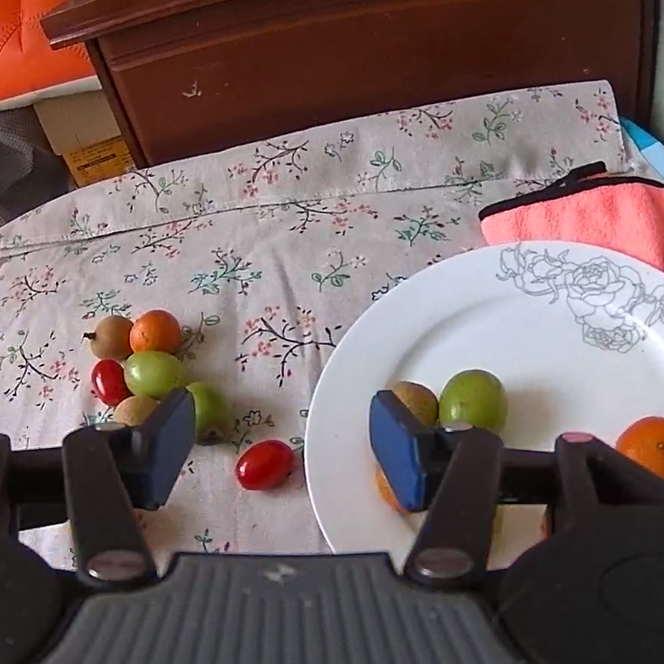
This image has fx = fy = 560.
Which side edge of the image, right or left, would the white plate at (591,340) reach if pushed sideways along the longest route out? left
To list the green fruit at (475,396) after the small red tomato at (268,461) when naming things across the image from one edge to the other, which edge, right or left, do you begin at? left
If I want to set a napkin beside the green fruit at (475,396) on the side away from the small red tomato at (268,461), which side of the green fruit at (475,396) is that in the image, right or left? right
